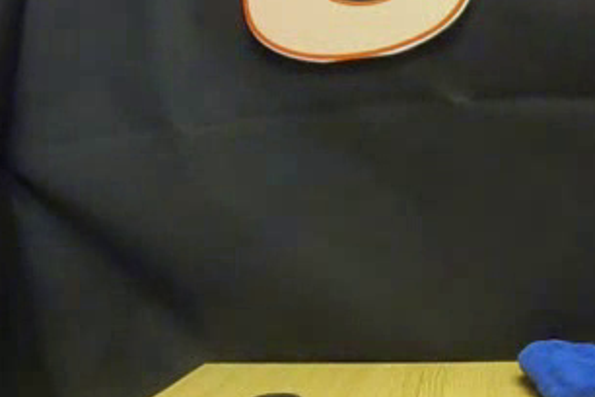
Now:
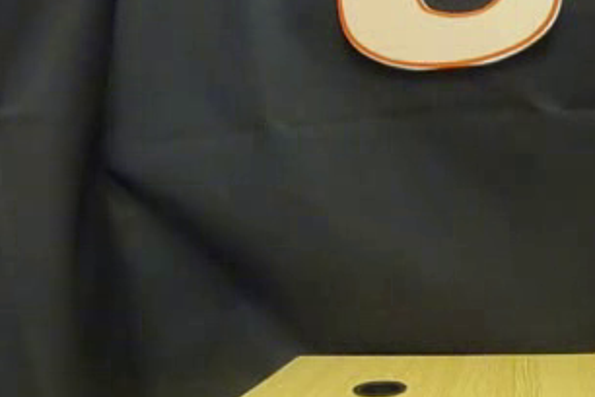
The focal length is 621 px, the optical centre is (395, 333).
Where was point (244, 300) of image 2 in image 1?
[149, 306]
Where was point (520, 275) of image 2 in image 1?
[427, 279]
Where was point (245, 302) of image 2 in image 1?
[151, 308]
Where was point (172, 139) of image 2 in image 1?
[76, 140]
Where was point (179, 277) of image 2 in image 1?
[84, 282]
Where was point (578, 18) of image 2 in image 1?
[493, 3]
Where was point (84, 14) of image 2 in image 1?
out of view
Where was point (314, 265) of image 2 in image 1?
[216, 270]
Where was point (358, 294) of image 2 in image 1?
[261, 300]
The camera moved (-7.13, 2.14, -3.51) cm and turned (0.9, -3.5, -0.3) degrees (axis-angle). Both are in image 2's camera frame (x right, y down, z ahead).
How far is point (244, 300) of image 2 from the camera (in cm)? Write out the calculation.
Match in image 1: (149, 306)
Lens distortion: too large to triangulate
Depth ≈ 83.1 cm
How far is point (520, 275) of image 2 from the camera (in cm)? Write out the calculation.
Match in image 1: (427, 279)
Lens distortion: too large to triangulate
Depth ≈ 74.1 cm
